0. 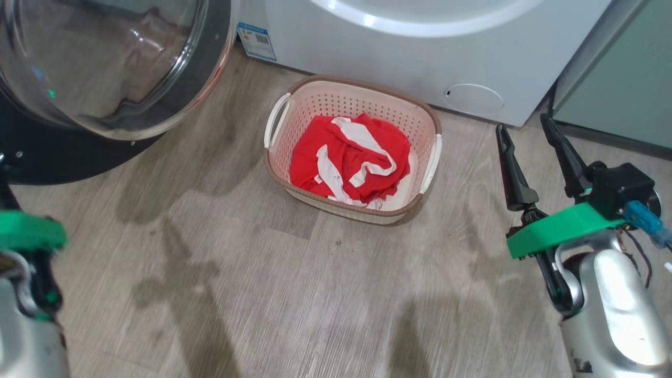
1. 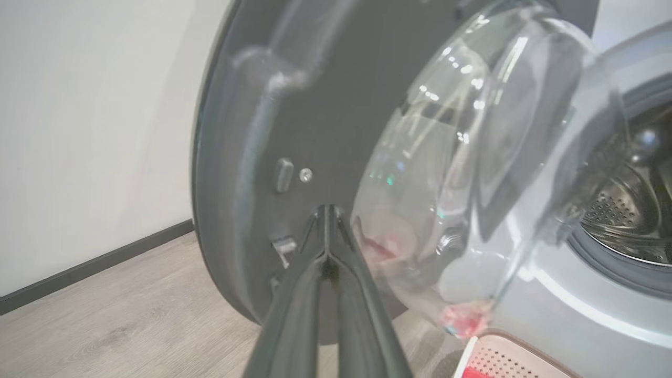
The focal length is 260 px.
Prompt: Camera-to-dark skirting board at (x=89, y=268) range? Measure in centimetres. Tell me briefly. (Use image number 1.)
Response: About 66 cm from the camera.

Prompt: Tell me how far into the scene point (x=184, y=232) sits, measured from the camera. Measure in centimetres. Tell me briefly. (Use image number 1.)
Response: About 81 cm.

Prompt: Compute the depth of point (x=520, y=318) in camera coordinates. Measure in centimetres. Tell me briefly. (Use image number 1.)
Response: Roughly 52 cm from the viewpoint.

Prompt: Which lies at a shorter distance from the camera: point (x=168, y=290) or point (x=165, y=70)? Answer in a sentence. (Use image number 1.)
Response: That would be point (x=165, y=70).

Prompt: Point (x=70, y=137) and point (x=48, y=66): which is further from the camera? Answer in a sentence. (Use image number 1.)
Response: I think point (x=70, y=137).

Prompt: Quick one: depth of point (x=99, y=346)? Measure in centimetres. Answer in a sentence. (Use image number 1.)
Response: It's 51 cm away.

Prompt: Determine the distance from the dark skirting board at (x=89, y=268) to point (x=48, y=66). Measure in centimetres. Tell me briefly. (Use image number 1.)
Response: ~51 cm

